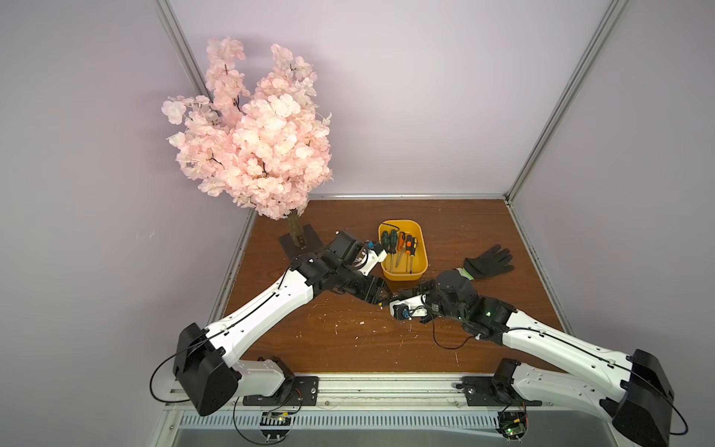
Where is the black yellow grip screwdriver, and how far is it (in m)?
(414, 241), 1.041 m
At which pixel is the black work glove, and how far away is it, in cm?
(495, 261), 100.2 cm
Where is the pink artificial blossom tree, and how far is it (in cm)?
(264, 148), 59.1 cm
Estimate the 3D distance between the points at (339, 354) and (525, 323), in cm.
53.0
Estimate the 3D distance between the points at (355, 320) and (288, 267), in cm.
44.2
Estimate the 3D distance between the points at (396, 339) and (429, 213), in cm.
56.8
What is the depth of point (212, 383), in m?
0.39
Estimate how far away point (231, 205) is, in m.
0.72
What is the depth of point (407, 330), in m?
0.85
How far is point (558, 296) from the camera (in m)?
0.97
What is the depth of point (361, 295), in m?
0.65
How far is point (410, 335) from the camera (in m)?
0.85
